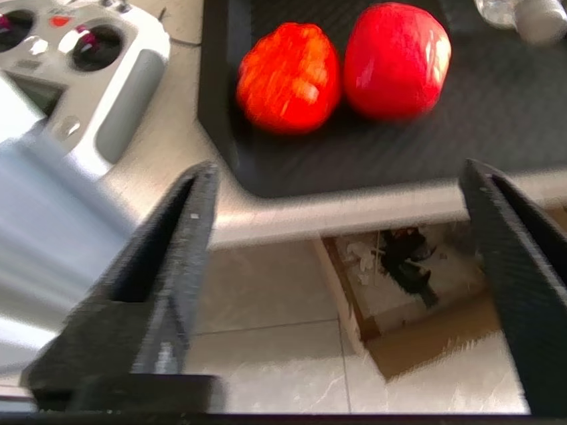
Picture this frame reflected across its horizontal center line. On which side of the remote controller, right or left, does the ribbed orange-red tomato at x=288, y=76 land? Right.
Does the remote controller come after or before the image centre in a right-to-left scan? After.
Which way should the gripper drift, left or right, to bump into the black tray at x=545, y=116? Right.
